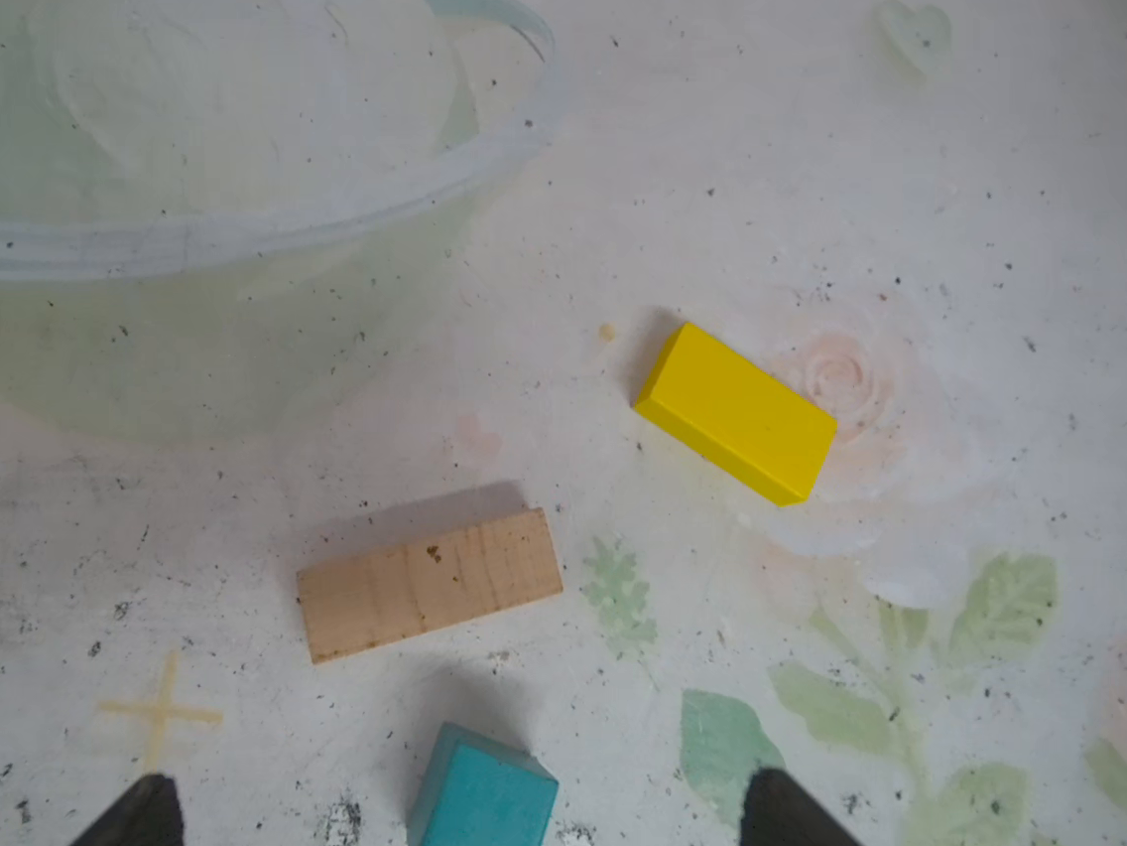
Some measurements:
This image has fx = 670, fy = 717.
If the yellow bar at <734, 412> and the loose tan bar at <429, 583> were swept leftward together in the camera's view, which of the loose tan bar at <429, 583> or the yellow bar at <734, 412> would be at the back, liable to be bumped from behind?
the yellow bar
If a robot that mixes up left and right were told to grab the one on the right in this view, which of the loose tan bar at <429, 583> or the yellow bar at <734, 412> would it grab?
the loose tan bar
